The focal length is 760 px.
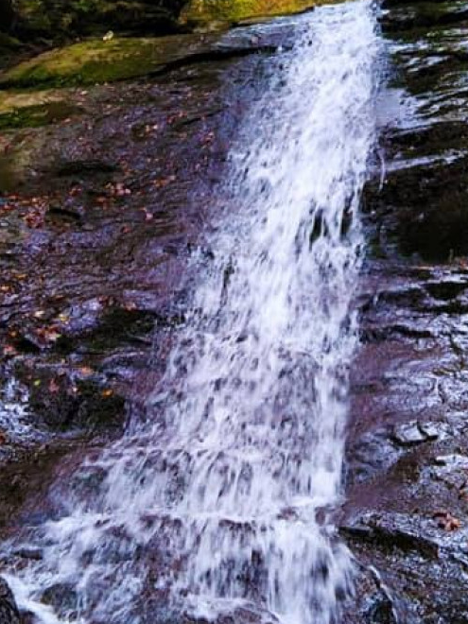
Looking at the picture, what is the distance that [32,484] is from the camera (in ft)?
18.5

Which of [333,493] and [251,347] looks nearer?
[333,493]

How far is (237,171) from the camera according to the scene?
371 inches

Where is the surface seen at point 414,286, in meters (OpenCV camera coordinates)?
(1.65, -0.24, 6.85)

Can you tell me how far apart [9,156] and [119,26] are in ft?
18.4

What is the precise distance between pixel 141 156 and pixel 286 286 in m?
3.35

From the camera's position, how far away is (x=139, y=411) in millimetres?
6466

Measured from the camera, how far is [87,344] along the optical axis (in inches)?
277

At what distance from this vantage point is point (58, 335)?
7.10m

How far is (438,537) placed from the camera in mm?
4443

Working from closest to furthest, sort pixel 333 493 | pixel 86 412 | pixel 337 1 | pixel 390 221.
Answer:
pixel 333 493, pixel 86 412, pixel 390 221, pixel 337 1

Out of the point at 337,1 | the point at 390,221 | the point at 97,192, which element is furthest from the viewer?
the point at 337,1

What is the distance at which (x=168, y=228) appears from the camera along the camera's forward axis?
341 inches

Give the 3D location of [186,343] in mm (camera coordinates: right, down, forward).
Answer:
(-430, 291, 7105)

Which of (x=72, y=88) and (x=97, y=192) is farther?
(x=72, y=88)

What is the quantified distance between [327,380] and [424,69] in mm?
5301

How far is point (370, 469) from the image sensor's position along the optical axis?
5.42m

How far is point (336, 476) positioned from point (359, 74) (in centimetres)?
674

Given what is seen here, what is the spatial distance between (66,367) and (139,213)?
2.81m

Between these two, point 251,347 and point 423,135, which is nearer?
point 251,347

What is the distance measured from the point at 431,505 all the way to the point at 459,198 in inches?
149

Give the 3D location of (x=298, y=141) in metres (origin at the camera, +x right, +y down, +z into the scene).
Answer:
(0.83, -2.19, 9.67)

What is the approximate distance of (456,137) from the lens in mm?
8233
